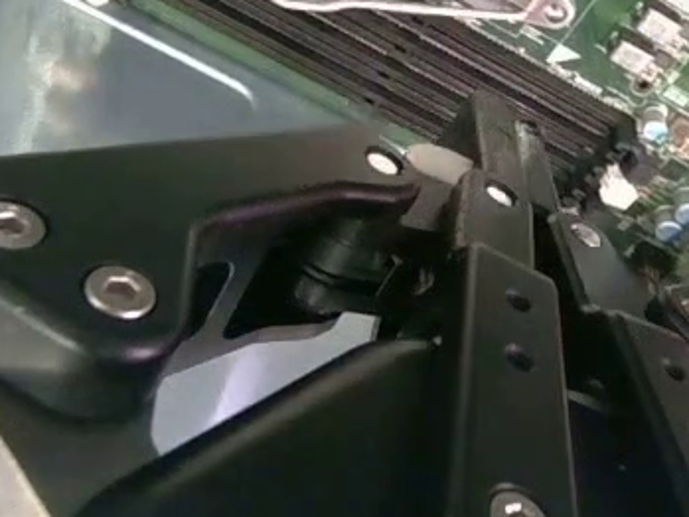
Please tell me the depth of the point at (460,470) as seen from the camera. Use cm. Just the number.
6.6

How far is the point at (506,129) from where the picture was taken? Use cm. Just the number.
14.3

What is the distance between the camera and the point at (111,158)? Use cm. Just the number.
8.7

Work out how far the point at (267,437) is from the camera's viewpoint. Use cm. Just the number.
7.1

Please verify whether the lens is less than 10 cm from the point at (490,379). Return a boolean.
True

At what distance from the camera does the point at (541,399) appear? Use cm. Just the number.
7.7

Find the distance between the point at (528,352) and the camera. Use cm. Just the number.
8.3

